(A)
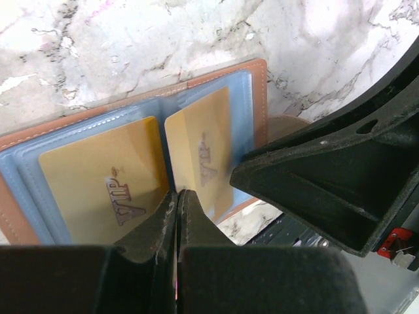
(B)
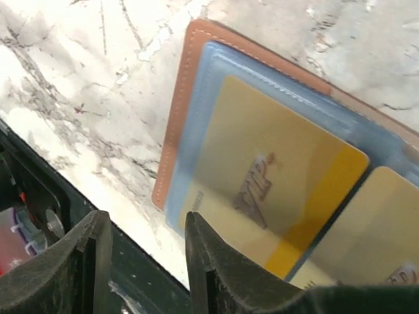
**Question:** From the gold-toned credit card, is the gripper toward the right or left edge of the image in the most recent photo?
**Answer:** Left

